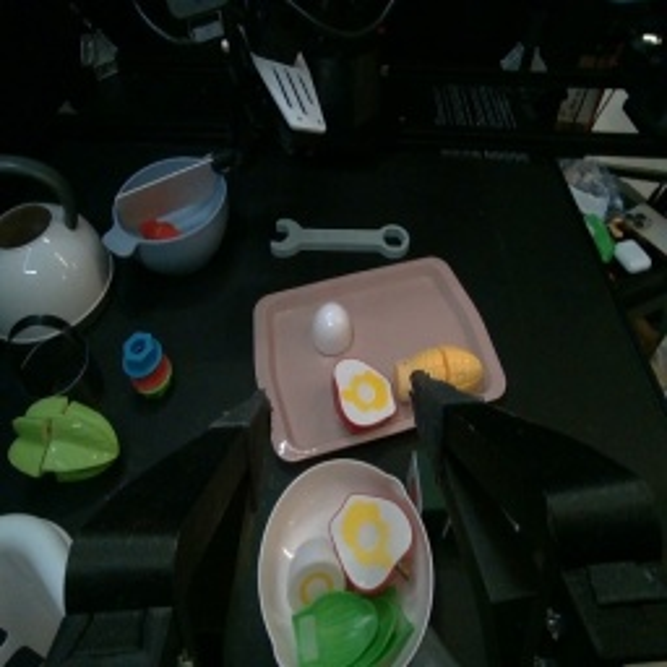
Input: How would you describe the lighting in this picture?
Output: Dim, with a very dark background
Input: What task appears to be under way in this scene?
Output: The gripper seems to be moving toy food between a tray and a bowl.
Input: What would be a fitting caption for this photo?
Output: A black gripper reaches over a dark table scattered with toy food and kitchen items.
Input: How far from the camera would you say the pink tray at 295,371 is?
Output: 399 millimetres
